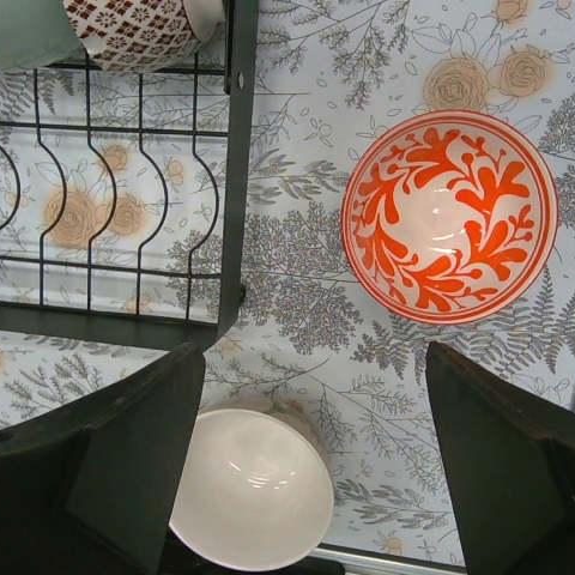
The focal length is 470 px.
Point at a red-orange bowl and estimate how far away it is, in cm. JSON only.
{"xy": [449, 216], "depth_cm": 29.5}
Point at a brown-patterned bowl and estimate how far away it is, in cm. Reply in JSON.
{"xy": [132, 29], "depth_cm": 21.8}
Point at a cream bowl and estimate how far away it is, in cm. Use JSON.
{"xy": [252, 485], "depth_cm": 35.7}
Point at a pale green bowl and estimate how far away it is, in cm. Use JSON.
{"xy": [6, 24], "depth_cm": 22.1}
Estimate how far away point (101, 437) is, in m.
0.081
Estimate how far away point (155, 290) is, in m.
0.343
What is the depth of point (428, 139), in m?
0.266
